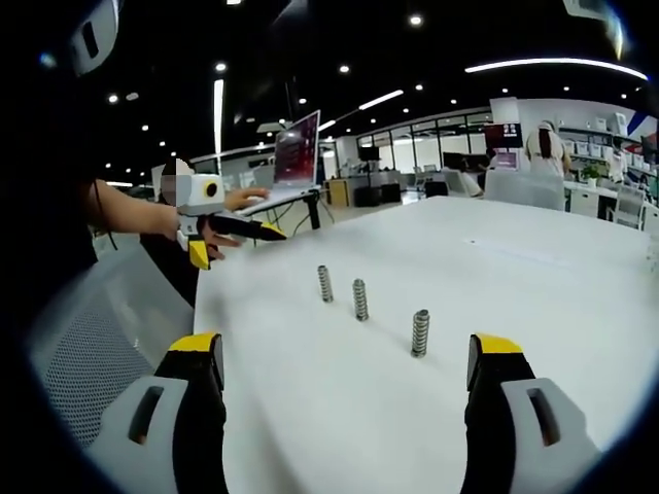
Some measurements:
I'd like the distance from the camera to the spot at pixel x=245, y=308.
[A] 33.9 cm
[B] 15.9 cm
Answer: A
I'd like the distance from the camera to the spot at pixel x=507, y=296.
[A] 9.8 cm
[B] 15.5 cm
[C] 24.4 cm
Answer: C
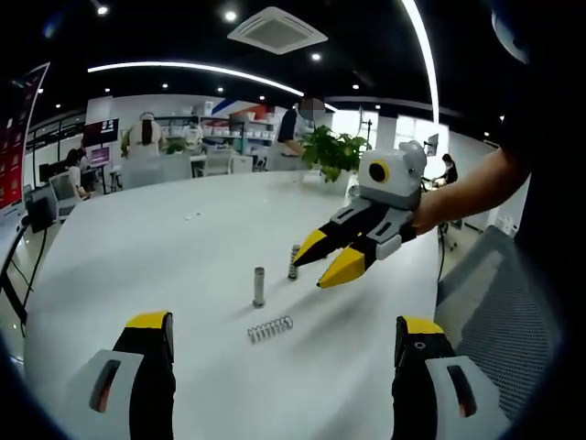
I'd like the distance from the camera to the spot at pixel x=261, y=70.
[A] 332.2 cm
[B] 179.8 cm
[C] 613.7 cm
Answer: A
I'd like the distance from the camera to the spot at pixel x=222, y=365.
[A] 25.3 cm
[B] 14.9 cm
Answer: B
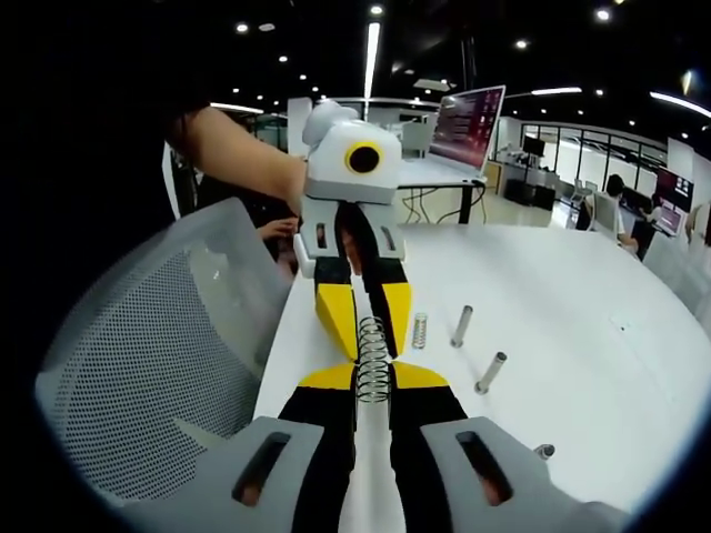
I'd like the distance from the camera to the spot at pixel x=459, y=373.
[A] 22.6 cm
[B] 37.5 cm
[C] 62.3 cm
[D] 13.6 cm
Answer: A
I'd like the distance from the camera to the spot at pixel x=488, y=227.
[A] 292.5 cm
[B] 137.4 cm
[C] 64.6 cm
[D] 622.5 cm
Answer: C
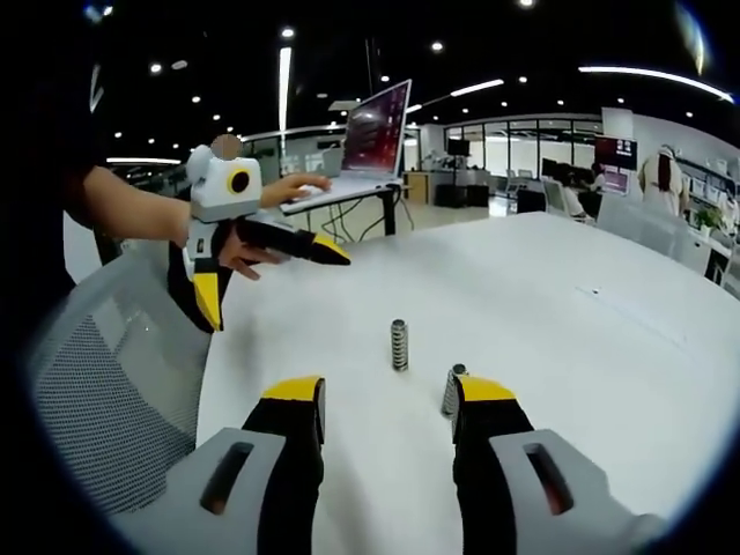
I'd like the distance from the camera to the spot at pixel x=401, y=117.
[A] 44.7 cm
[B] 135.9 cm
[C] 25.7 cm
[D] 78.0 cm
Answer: A
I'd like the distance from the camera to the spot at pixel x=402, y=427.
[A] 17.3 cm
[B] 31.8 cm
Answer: A
